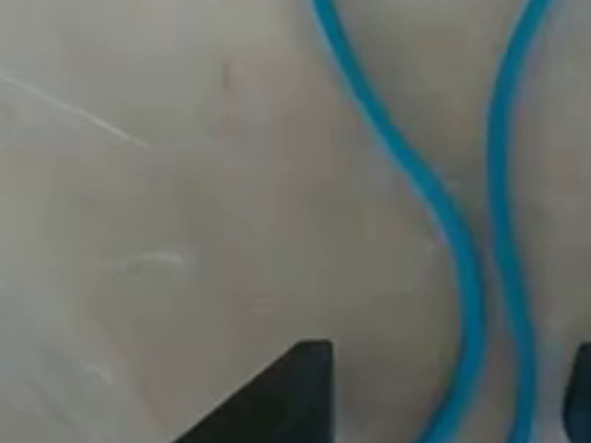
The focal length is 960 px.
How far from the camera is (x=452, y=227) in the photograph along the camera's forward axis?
0.10 meters

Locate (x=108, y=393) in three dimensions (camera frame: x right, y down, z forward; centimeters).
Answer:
(-1.9, 1.8, 10.2)

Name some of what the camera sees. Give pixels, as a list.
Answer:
- thin blue band [455, 239]

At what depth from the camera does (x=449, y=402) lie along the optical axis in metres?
0.10

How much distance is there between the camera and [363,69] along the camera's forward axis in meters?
0.10

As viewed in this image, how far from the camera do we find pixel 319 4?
0.09m

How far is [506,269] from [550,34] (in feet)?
0.08

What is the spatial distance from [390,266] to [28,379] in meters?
0.04

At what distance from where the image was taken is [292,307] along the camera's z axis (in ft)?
0.32

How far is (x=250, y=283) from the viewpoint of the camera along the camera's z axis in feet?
0.32

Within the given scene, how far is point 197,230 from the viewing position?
0.323 ft

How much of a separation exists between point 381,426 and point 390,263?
17 millimetres

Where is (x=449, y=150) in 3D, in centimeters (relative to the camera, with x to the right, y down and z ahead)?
(1.6, -0.7, 9.5)

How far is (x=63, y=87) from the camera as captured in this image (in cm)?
9.7
